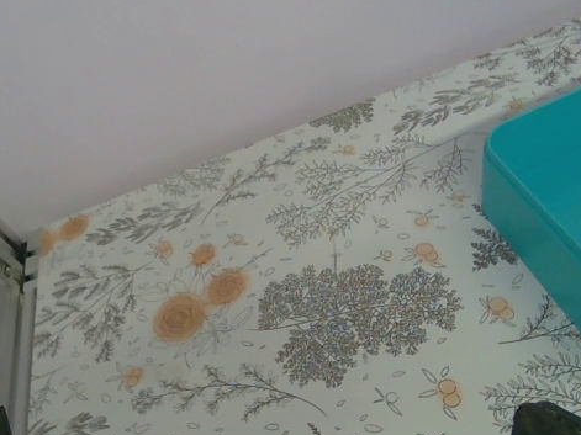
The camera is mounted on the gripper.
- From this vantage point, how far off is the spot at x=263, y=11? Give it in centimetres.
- Maybe 41 centimetres.
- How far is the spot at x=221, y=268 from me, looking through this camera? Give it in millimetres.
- Depth: 397 millimetres.
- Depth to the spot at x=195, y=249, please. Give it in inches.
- Its depth is about 16 inches.
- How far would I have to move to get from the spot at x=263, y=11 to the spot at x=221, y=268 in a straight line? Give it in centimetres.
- Close to 20 centimetres.
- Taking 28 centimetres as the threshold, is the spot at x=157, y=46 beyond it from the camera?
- Yes
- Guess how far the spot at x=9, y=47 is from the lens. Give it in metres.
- It's 0.38 metres away.
